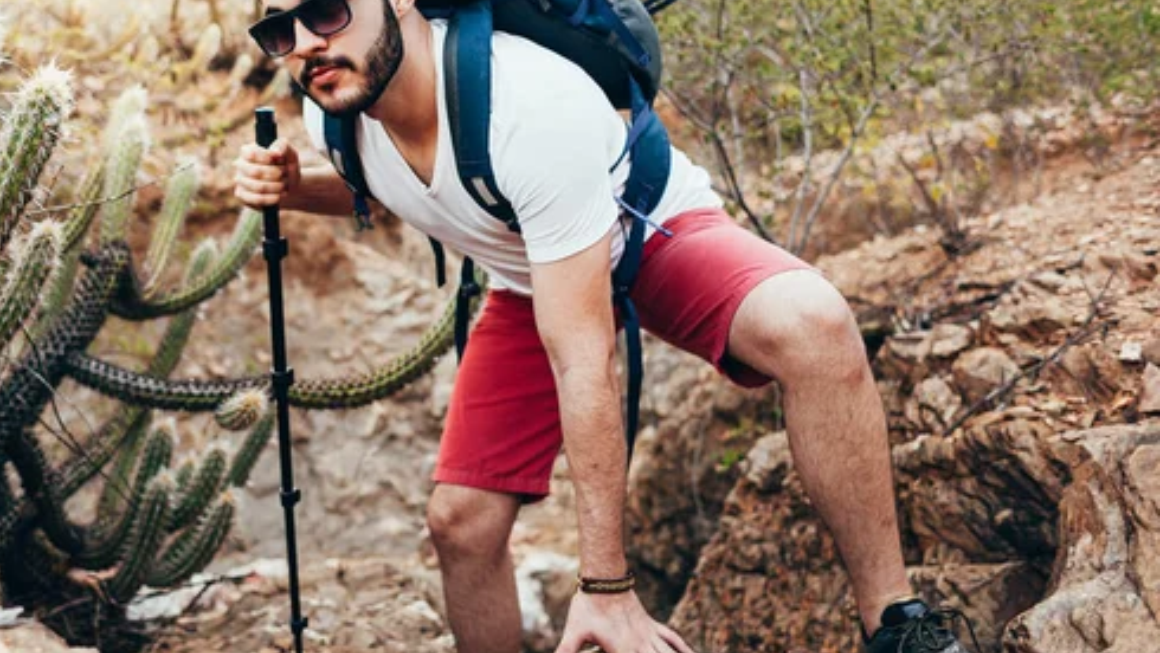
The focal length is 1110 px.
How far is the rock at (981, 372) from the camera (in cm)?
389.3
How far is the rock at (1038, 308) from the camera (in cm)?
396.5
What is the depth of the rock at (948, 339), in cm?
418.4
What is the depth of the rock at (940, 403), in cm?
401.2
